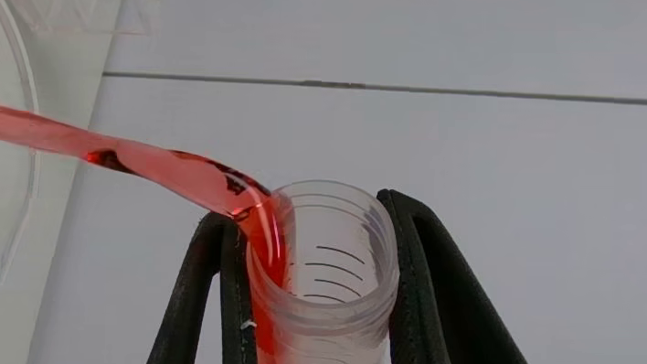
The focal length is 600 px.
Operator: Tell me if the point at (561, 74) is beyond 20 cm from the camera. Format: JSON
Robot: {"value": true}
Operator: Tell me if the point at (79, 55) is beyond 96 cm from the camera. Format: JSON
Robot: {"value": false}
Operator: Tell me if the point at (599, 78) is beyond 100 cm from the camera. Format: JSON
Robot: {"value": false}
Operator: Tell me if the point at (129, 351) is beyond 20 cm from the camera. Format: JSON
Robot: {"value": true}
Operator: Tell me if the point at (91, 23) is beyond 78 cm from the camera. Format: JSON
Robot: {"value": false}
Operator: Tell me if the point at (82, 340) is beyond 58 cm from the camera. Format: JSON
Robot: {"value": false}
